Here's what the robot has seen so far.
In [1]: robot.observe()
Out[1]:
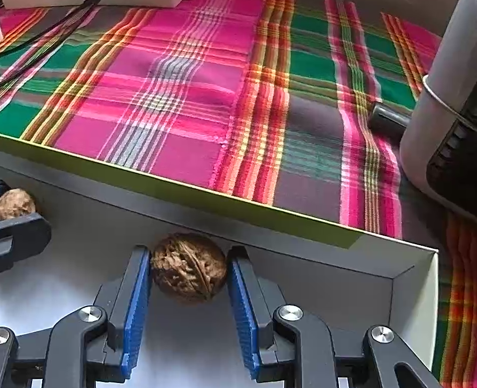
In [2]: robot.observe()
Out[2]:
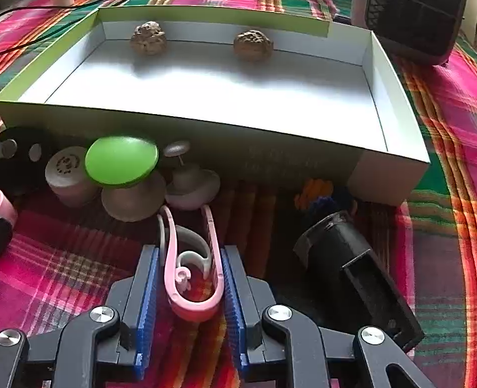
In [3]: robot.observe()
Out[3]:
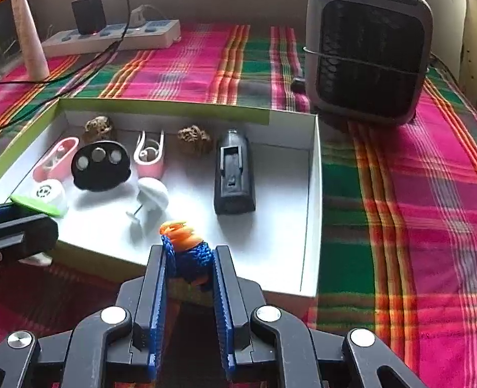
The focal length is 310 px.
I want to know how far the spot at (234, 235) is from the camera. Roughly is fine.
roughly 19cm
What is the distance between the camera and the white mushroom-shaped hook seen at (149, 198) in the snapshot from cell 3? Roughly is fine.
roughly 19cm
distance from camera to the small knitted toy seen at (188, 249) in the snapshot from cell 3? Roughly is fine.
roughly 11cm
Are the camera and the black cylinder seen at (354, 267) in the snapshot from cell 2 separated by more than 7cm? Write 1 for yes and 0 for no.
1
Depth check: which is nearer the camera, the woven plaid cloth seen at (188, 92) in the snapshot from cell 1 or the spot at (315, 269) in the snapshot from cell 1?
the spot at (315, 269) in the snapshot from cell 1
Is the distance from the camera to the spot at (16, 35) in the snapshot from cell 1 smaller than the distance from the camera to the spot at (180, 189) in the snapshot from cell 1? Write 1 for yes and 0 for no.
0
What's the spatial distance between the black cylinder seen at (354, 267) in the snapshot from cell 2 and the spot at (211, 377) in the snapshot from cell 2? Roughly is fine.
roughly 7cm
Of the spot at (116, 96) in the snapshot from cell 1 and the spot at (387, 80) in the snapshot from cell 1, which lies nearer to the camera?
the spot at (116, 96) in the snapshot from cell 1
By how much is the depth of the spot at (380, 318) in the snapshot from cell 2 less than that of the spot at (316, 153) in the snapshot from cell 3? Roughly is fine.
11cm
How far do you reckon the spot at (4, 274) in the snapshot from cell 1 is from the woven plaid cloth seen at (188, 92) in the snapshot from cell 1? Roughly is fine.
roughly 15cm
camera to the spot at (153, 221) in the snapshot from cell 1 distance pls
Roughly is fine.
roughly 14cm
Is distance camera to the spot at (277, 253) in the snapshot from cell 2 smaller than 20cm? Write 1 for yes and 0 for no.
1
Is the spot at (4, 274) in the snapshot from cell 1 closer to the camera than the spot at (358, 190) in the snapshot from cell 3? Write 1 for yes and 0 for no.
1
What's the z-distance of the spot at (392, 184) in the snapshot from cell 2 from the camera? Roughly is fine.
roughly 14cm
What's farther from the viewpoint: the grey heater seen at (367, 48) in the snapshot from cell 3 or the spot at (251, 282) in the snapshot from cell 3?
the grey heater seen at (367, 48) in the snapshot from cell 3
